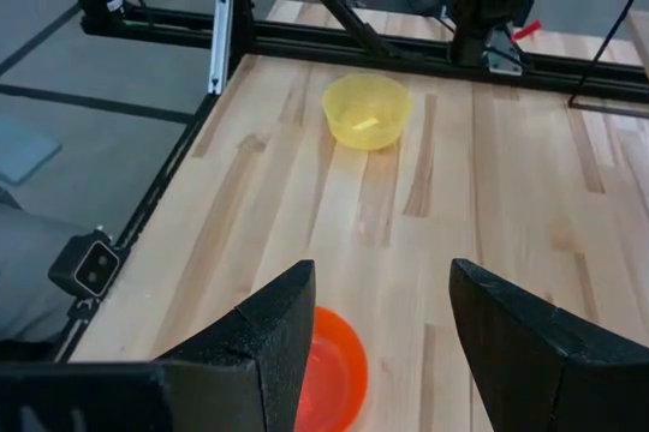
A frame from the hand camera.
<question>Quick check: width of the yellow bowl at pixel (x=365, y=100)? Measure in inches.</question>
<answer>4.4 inches</answer>
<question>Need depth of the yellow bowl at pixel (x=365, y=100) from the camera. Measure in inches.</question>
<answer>21.6 inches</answer>
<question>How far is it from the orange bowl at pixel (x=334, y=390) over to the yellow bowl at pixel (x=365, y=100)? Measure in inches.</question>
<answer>14.9 inches</answer>
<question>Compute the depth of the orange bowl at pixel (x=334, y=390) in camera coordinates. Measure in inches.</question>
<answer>13.5 inches</answer>
